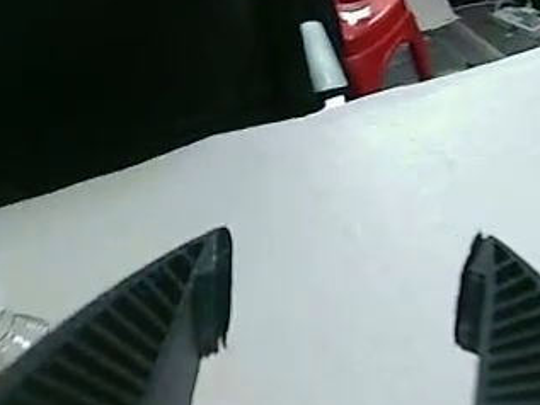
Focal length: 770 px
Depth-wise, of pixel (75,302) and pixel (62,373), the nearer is pixel (62,373).
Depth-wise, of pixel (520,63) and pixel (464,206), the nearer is pixel (464,206).
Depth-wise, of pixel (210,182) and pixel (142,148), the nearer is pixel (210,182).
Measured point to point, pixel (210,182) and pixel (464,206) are 16.6 centimeters apart.
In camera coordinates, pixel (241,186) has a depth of 49.3 centimeters.
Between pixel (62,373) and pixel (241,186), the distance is 39.7 centimeters.
